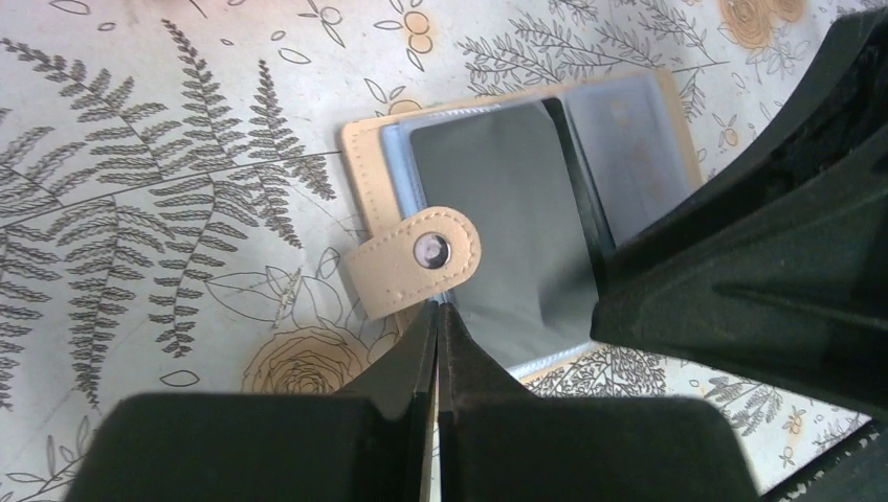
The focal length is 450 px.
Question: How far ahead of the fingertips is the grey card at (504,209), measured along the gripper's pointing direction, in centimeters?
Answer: 3.5cm

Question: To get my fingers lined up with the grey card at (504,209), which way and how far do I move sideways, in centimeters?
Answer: right: 2.3cm

